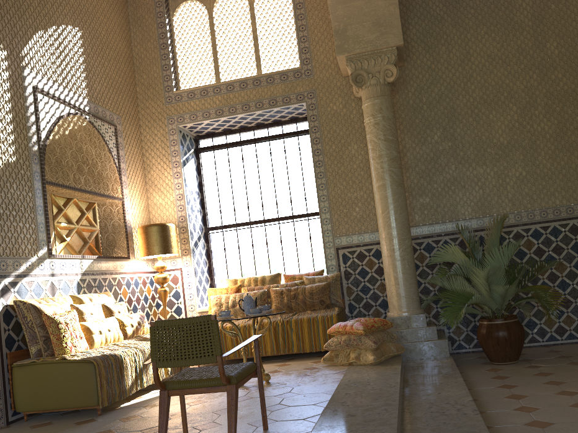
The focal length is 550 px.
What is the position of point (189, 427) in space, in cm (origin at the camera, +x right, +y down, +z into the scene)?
(-106, 224, 574)

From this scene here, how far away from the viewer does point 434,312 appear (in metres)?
10.5

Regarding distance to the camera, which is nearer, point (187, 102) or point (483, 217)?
point (483, 217)

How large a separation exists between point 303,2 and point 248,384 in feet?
25.7

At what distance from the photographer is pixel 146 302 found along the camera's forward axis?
36.6 ft

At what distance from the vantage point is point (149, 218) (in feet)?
38.9

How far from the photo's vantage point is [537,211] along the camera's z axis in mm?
10225

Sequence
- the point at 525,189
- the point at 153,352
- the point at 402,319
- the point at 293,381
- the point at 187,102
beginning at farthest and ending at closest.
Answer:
the point at 187,102
the point at 525,189
the point at 402,319
the point at 293,381
the point at 153,352

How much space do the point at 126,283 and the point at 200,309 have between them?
1694 mm

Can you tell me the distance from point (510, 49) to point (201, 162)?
272 inches

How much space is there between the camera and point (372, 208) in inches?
428

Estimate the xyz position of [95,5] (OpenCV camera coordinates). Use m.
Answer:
(-3.77, -4.11, 10.99)

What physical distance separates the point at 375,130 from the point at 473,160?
2.06 metres

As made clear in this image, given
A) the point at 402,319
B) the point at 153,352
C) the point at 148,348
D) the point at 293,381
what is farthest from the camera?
the point at 402,319

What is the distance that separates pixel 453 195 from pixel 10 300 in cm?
777

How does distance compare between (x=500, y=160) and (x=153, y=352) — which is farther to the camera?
(x=500, y=160)

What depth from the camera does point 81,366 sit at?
6.87 meters

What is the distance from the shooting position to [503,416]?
597 centimetres

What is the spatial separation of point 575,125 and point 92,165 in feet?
29.1

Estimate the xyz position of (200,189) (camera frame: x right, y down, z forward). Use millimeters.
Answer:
(-2023, -615, 12700)

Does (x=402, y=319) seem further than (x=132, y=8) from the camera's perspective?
No

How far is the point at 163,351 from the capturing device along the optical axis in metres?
4.75

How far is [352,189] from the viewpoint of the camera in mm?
10999
